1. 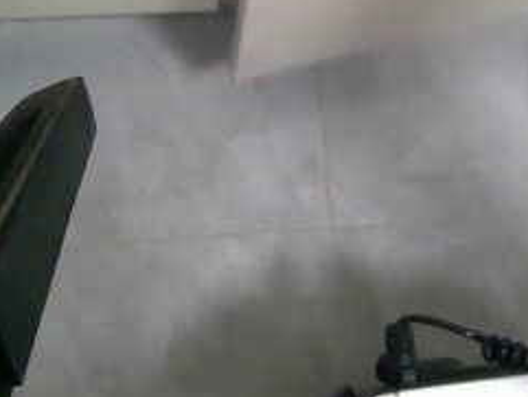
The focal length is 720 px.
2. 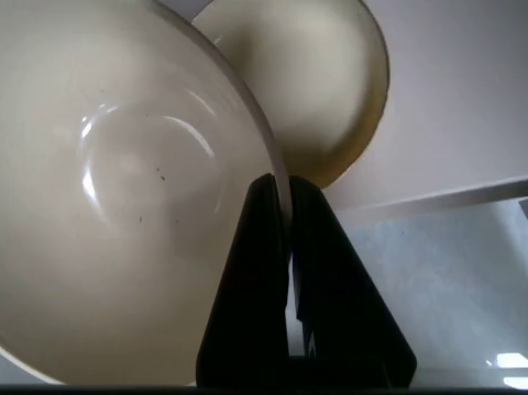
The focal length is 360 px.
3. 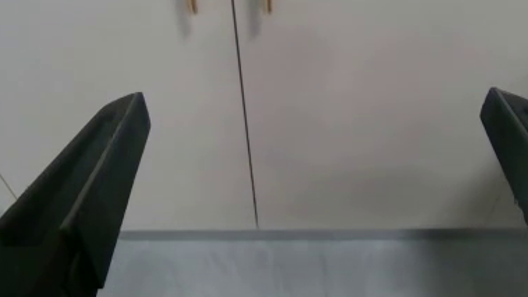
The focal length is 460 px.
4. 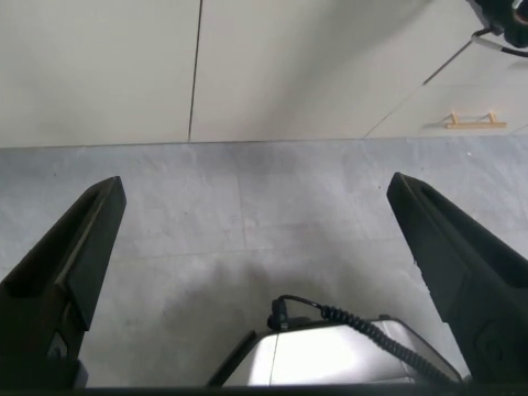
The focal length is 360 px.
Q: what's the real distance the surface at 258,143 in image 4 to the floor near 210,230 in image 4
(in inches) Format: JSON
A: {"result_in": 10.0}
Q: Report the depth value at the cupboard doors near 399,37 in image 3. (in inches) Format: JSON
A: {"result_in": 20.3}
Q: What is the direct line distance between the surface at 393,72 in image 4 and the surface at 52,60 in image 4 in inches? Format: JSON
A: {"result_in": 20.9}
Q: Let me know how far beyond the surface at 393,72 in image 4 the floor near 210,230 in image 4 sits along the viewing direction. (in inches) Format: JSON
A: {"result_in": 6.6}
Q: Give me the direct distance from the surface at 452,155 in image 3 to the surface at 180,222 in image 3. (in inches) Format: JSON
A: {"result_in": 17.8}
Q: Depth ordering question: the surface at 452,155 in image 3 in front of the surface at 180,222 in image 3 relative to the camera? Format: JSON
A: {"result": true}
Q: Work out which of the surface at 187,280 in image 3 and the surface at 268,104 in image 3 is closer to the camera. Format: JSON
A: {"result": "surface at 268,104 in image 3"}
